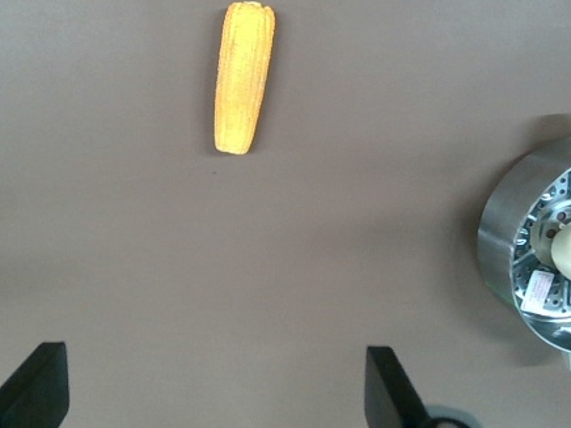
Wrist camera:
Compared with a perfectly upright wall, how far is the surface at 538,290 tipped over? Around 85 deg
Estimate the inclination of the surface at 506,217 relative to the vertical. Around 1 deg
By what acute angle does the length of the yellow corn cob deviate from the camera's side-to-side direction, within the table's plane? Around 80 deg
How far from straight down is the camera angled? Around 18 deg
